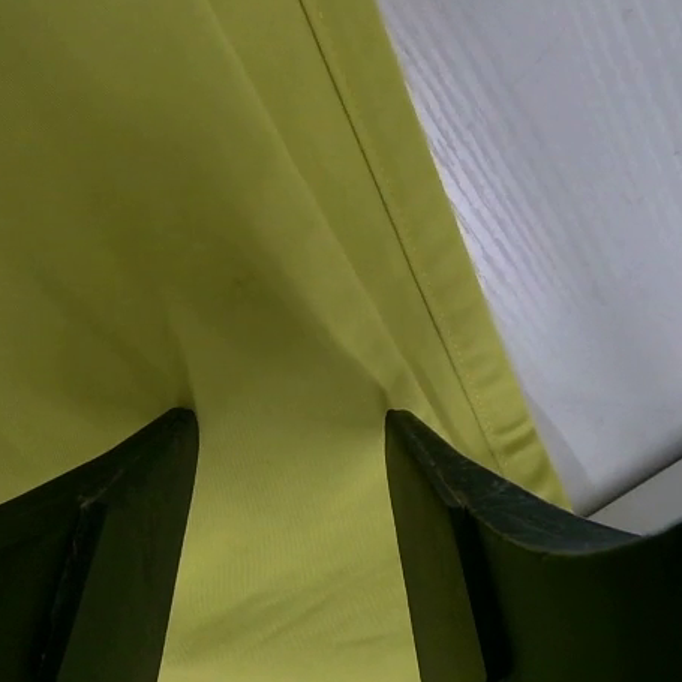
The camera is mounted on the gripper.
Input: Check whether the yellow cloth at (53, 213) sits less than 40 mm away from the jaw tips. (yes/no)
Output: no
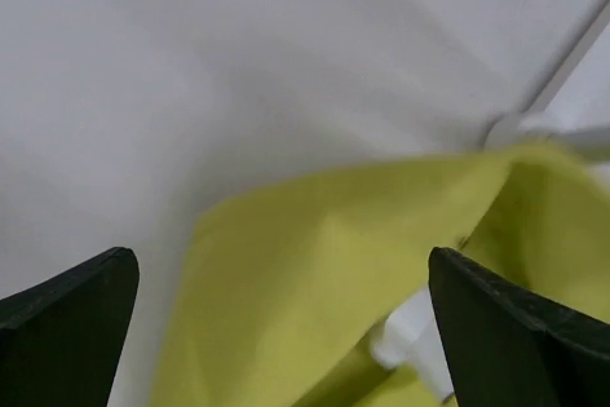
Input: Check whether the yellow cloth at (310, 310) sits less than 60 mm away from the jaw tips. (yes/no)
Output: no
